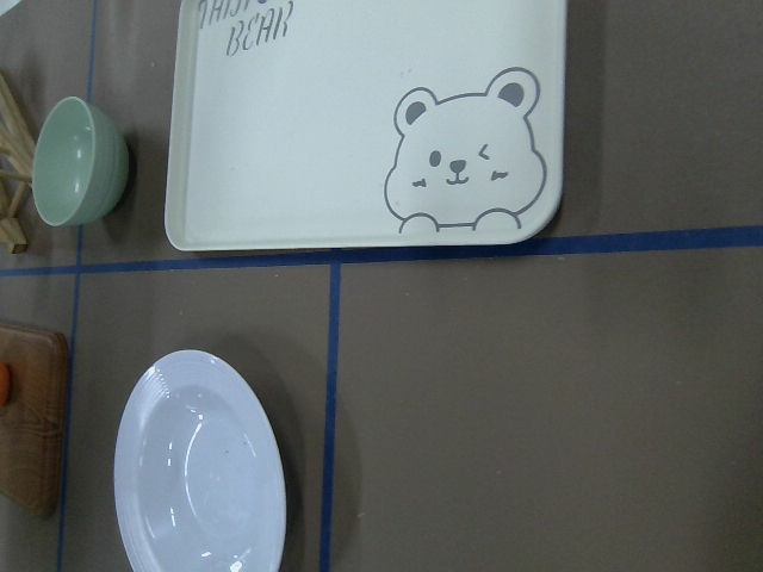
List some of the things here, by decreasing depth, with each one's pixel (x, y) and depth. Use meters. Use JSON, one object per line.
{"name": "orange object", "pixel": [5, 374], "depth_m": 0.662}
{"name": "wooden rack", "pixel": [17, 143], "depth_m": 0.655}
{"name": "brown wooden board", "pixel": [32, 421], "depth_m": 0.635}
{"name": "light green bowl", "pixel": [81, 160], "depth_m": 0.563}
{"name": "white plate", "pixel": [199, 486], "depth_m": 0.470}
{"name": "white bear tray", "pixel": [296, 123], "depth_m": 0.434}

